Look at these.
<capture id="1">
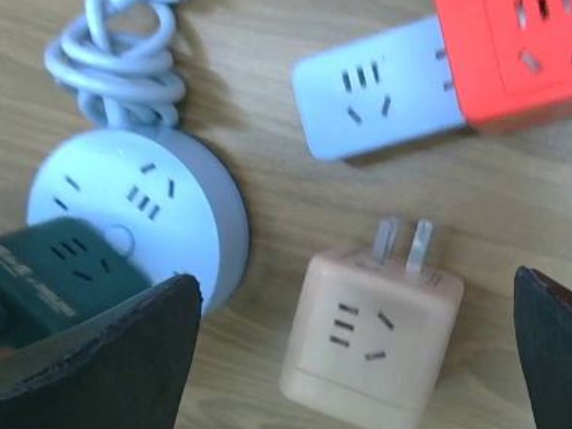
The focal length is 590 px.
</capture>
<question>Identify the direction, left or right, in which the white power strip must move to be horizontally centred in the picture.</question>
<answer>left</answer>
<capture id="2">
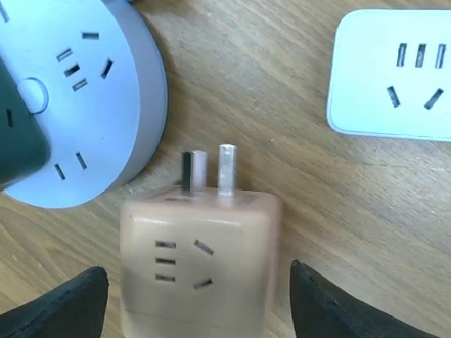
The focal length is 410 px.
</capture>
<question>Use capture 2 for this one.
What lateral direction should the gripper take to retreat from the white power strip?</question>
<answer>left</answer>
